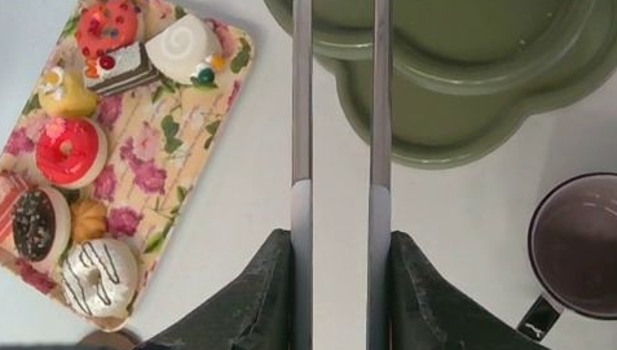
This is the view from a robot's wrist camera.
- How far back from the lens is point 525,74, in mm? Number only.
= 309
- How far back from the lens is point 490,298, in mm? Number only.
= 417
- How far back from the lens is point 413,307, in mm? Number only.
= 92
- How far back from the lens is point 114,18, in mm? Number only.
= 542
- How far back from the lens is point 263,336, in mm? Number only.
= 81
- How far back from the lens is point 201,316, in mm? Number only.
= 90
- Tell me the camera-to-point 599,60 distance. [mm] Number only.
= 410
